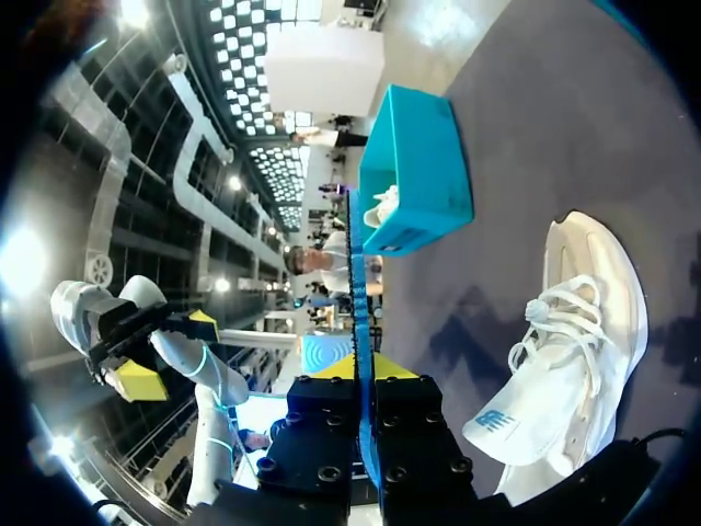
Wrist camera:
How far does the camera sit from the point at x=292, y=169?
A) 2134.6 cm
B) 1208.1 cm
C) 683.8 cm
C) 683.8 cm

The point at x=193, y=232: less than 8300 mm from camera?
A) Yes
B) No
A) Yes

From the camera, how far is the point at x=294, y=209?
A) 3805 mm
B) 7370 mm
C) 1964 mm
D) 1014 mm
B) 7370 mm

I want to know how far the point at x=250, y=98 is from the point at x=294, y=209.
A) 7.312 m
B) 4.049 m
B) 4.049 m

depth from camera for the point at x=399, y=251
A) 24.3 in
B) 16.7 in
A) 24.3 in

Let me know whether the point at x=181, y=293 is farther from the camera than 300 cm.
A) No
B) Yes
B) Yes

